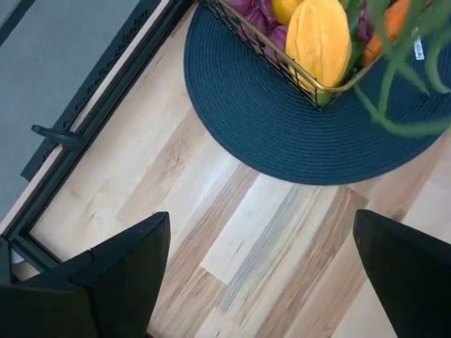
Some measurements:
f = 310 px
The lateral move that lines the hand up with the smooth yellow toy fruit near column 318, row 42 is 7.7 cm right.
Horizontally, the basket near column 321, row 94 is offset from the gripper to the right.
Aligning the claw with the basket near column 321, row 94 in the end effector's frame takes 8.5 cm right and 2.2 cm up.
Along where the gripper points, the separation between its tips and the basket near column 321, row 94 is 24.6 cm.
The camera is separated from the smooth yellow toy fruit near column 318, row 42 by 31.8 cm.
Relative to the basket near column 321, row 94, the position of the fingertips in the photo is lower.
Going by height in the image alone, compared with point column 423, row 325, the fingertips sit higher.
